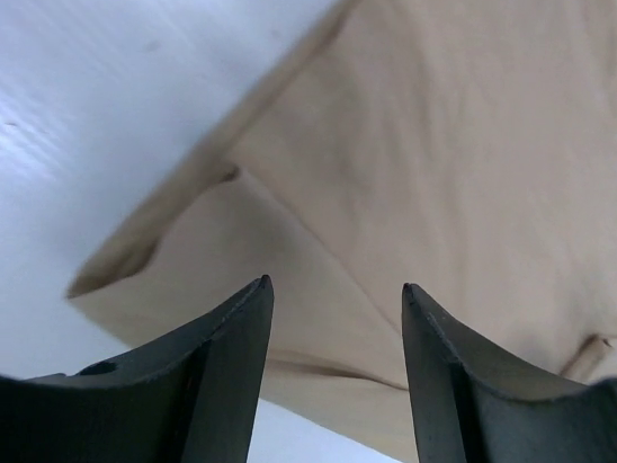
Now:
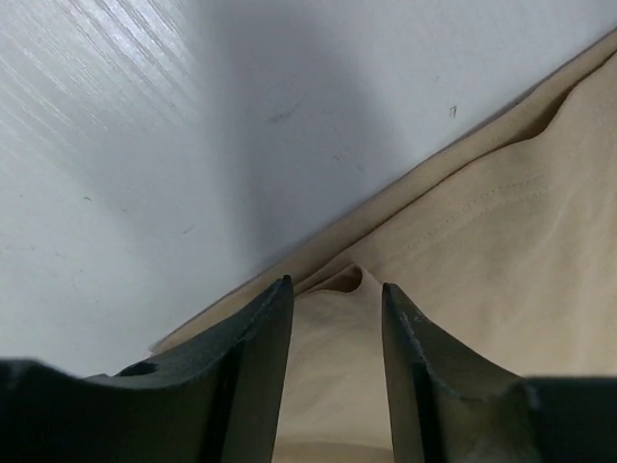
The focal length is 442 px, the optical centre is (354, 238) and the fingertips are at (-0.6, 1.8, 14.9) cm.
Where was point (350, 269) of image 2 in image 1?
[232, 168]
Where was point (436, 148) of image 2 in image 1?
[271, 62]
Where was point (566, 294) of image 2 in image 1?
[407, 180]
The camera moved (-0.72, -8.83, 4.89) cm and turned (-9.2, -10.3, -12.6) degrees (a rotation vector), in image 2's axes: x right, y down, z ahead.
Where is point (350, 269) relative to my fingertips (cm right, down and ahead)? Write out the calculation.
Match in image 1: (232, 168)
Lens distortion: small
With the camera's turn undone = (232, 168) rotated by (9.2, 10.3, 12.6) degrees = (337, 79)
Disparity in y = 79 - 269 = -190 px
Pixels from centre = 79 - 238 = -159 px
Depth = (focal length × move down - pixels from centre × move ahead) / disparity = (442 × (-8.83) - (-159) × 4.89) / (-190) = (-3902.86 - (-777.51)) / (-190) = -3125.35 / (-190) = 16.4 cm
Right of the camera = (x - centre x) × depth / focal length = (350 - 354) × 16.4 / 442 = -0.1 cm
Down from the camera = (y - centre y) × depth / focal length = (269 - 238) × 16.4 / 442 = 1.2 cm
From the fingertips = (right, down, depth) - fingertips = (-0.1, 1.2, 16.4) - (-0.6, 1.8, 14.9) = (0.5, -0.6, 1.5) cm
Would closing now pinch that exact spot? maybe
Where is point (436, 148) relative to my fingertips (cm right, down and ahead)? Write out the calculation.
Match in image 1: (271, 62)
Lens distortion: small
With the camera's turn undone = (271, 62) rotated by (9.2, 10.3, 12.6) degrees = (399, -30)
Disparity in y = -30 - 148 = -178 px
Pixels from centre = -30 - 238 = -268 px
Depth = (focal length × move down - pixels from centre × move ahead) / disparity = (442 × (-8.83) - (-268) × 4.89) / (-178) = (-3902.86 - (-1310.52)) / (-178) = -2592.34 / (-178) = 14.6 cm
Right of the camera = (x - centre x) × depth / focal length = (436 - 354) × 14.6 / 442 = 2.7 cm
Down from the camera = (y - centre y) × depth / focal length = (148 - 238) × 14.6 / 442 = -3.0 cm
From the fingertips = (right, down, depth) - fingertips = (2.7, -3.0, 14.6) - (-0.6, 1.8, 14.9) = (3.3, -4.8, -0.3) cm
Would closing now pinch that exact spot? no
